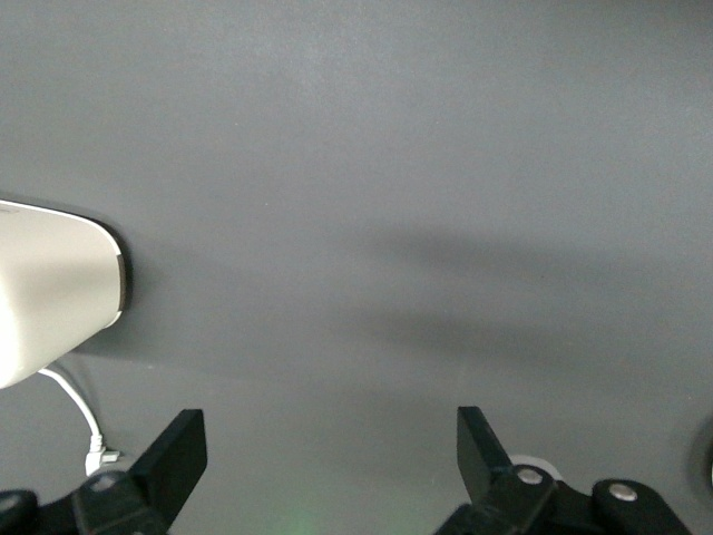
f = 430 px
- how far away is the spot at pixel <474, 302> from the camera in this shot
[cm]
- Close to 47.8 cm.
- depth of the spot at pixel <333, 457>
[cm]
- Roughly 56.3 cm from the viewpoint.
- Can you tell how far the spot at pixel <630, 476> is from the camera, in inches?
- Approximately 21.0 in.
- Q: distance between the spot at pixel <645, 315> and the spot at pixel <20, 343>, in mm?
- 607 mm
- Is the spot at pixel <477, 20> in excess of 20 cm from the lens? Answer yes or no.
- yes
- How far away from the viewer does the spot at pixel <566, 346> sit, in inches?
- The spot at pixel <566, 346> sits about 19.1 in away.
